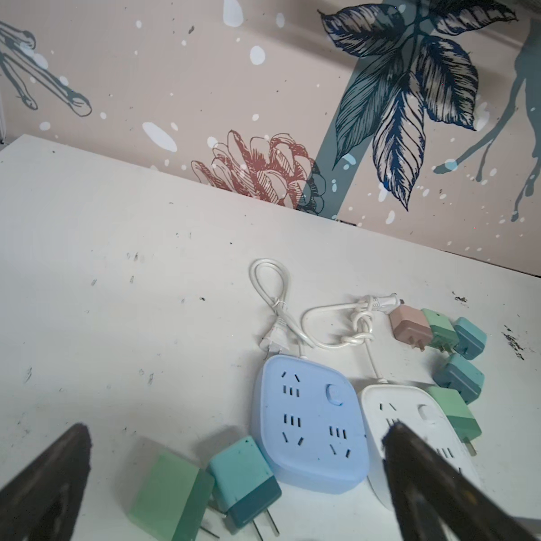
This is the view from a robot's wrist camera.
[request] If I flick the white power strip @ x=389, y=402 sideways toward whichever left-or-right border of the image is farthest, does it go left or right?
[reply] left
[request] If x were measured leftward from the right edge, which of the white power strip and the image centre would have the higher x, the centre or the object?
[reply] the centre
